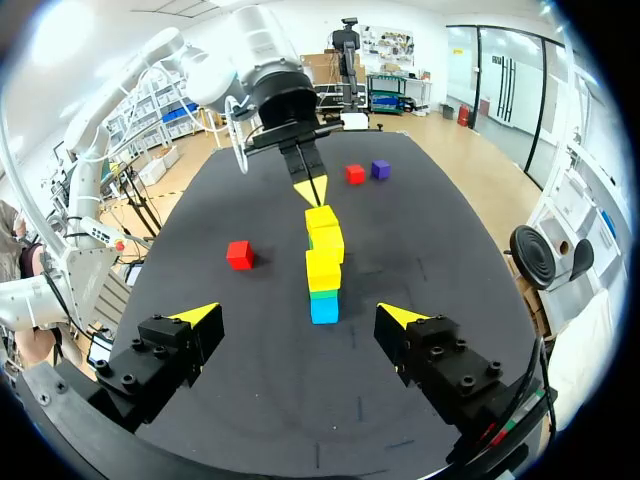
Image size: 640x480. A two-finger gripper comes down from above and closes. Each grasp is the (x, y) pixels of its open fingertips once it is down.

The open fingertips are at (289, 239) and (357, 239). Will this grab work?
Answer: Yes

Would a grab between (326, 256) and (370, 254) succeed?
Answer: No

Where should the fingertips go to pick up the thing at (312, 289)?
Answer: [[298, 260], [351, 256]]

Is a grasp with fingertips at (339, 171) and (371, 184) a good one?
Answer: Yes

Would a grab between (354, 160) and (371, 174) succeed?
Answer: No

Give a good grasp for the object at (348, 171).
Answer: [[343, 179], [366, 175]]

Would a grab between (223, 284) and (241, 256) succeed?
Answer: No

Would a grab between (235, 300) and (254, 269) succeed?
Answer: No

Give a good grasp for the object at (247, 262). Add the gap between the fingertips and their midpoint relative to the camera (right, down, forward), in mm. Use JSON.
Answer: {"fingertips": [[227, 277], [255, 240]], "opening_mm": 76, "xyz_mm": [-99, 39, 309]}

